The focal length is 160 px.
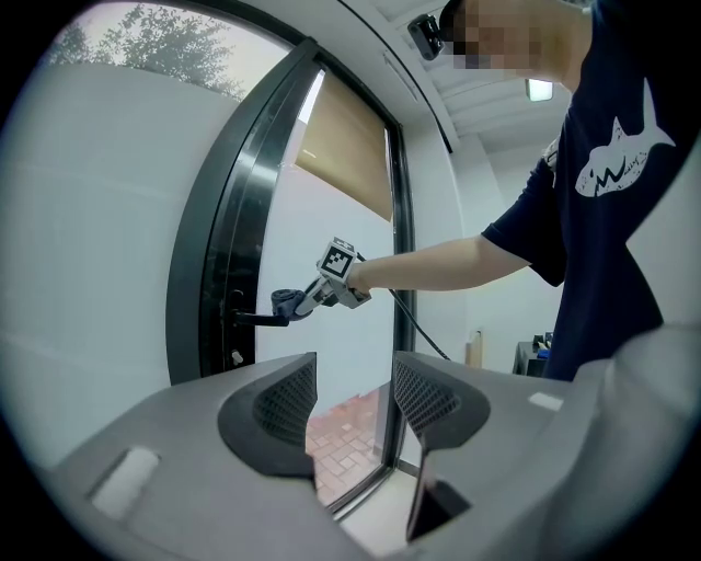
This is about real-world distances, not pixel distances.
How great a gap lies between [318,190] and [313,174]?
5.7 centimetres

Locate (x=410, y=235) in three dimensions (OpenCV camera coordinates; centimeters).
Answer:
(32.2, -23.7, 86.6)

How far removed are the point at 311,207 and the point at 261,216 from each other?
17.9 centimetres

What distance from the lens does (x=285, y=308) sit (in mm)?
359

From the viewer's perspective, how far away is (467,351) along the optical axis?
654 millimetres

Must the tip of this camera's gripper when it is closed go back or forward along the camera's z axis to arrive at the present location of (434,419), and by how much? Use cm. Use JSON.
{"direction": "back", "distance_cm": 5.5}

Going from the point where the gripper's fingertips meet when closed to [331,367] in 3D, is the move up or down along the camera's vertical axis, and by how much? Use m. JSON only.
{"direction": "down", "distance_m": 0.250}

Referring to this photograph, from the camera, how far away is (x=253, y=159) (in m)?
0.331

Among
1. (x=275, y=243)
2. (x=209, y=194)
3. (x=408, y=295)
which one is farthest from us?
(x=408, y=295)

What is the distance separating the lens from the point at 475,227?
1.065 m

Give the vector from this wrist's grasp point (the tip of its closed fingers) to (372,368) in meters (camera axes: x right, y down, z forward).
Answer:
(0.084, 0.339, 0.548)

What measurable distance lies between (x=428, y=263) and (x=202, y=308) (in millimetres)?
435

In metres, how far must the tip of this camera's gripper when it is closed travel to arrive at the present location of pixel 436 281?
0.234

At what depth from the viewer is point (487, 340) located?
866 mm

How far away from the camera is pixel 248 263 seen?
345 millimetres

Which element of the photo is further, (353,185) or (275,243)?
(353,185)

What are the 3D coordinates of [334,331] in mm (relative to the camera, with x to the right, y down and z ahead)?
(-57, 181, 541)

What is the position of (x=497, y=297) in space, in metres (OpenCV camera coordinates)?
(0.961, 0.128, 0.877)

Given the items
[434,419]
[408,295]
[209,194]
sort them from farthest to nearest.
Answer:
[408,295], [209,194], [434,419]

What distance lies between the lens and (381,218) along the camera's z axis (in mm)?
768

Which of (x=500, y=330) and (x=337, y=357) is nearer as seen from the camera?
(x=337, y=357)

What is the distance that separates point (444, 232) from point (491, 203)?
727 millimetres

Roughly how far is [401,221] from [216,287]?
887 millimetres

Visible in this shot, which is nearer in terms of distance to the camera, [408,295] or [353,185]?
[353,185]

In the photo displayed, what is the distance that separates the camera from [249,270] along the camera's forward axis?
34.8cm

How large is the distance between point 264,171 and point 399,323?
81.8cm

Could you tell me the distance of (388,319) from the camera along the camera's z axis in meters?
0.758
